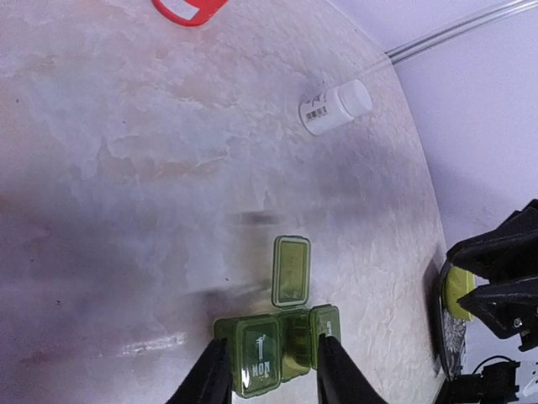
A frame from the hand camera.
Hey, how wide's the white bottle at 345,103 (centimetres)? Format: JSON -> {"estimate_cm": 3.1}
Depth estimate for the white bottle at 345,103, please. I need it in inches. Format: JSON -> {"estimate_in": 8.9}
